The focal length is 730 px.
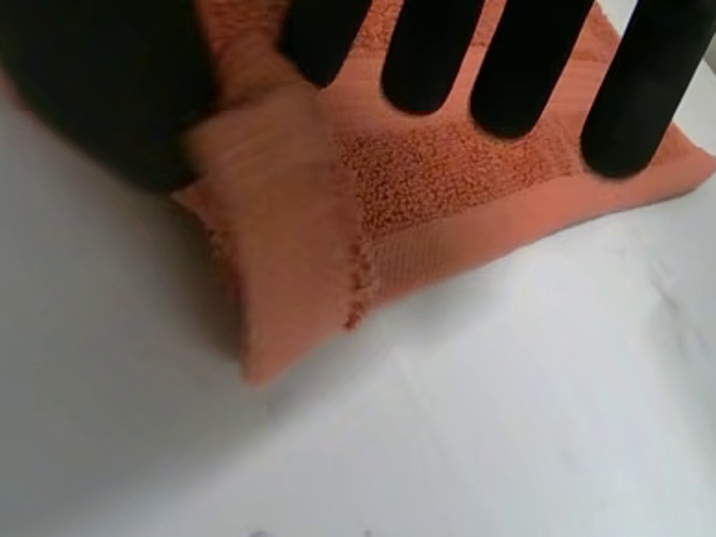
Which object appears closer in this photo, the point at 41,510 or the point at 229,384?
the point at 41,510

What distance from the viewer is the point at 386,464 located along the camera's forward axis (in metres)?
0.15

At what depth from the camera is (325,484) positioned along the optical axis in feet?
0.45

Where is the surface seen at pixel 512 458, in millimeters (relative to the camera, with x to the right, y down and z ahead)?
(37, 45, 177)

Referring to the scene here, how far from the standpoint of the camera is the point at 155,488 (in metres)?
0.12

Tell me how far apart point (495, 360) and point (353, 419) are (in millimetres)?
55

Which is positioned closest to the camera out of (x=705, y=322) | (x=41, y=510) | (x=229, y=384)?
(x=41, y=510)

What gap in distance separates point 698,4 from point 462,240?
9.7 centimetres

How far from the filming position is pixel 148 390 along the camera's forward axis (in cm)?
12.4

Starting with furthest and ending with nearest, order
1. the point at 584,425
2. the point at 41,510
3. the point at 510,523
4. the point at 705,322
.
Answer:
the point at 705,322, the point at 584,425, the point at 510,523, the point at 41,510

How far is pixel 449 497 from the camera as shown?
0.518 ft

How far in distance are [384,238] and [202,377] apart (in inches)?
2.52

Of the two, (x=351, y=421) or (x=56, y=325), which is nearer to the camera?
(x=56, y=325)

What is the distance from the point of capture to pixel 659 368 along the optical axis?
0.25 metres

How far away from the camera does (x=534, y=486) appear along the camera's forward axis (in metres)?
0.18

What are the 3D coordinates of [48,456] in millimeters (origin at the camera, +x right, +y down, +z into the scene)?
(-44, 27, 109)

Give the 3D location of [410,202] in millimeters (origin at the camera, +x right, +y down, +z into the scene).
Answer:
(14, -18, 192)

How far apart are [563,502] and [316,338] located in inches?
3.16

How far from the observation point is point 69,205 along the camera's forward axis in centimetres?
12.9

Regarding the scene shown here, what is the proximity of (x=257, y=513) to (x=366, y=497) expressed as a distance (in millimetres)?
25

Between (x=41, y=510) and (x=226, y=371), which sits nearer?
(x=41, y=510)

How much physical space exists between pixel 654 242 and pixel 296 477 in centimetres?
21.6

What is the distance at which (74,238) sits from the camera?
0.418ft
